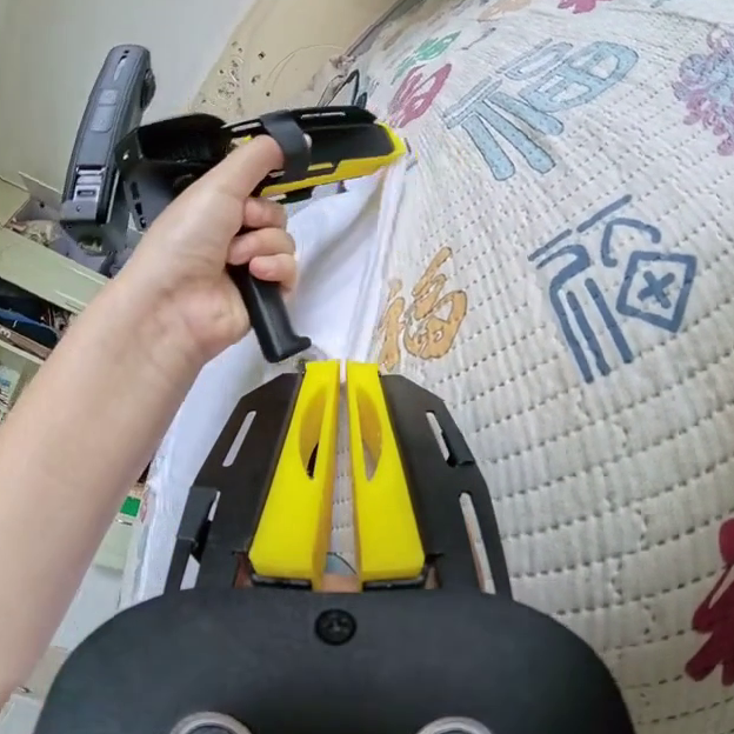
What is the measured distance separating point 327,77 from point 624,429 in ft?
7.962

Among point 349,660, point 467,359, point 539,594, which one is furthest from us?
point 467,359

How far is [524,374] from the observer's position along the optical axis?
17.9 centimetres

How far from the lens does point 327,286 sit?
37.5 centimetres

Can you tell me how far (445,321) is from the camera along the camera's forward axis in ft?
0.787

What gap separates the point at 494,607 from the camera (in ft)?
0.156

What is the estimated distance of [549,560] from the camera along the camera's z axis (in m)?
0.129

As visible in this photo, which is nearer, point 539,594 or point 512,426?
point 539,594

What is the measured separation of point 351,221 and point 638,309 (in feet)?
1.209

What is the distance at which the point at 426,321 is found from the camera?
0.256 m

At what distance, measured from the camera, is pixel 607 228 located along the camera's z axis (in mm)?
161

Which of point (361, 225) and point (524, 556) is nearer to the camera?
point (524, 556)

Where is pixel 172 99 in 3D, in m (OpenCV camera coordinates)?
(-1.644, -2.366, 2.037)

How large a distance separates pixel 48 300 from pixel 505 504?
4298 millimetres

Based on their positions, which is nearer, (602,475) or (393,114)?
(602,475)

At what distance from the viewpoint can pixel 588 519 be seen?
0.407 ft

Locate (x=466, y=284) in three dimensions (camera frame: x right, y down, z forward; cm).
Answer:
(7.4, -6.1, 23.7)

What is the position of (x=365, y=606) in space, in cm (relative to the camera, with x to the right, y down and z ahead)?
(0.0, 4.0, 4.7)

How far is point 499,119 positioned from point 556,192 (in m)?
0.158

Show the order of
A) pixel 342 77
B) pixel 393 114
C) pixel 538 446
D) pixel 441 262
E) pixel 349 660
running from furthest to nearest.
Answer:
pixel 342 77 > pixel 393 114 > pixel 441 262 > pixel 538 446 > pixel 349 660

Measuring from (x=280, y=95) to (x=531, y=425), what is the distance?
2.880 m

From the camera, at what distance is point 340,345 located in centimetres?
32.6

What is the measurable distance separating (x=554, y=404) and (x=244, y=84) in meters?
3.063
